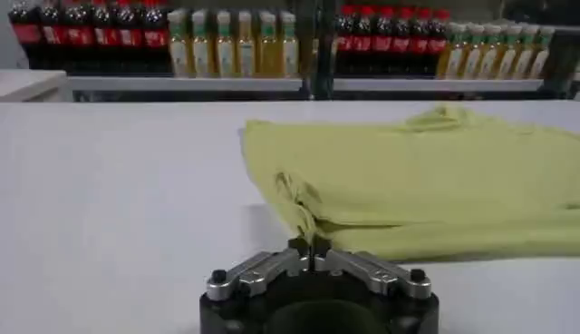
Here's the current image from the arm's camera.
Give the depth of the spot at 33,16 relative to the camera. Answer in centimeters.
83.7 cm.
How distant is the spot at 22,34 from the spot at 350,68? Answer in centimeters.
99.4 cm.
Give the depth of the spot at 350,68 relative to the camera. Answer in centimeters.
104.7 cm.
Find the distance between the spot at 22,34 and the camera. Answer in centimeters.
85.0 cm.
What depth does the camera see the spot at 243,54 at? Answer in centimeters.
93.9 cm.
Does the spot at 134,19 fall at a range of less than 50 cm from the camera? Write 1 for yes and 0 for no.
0
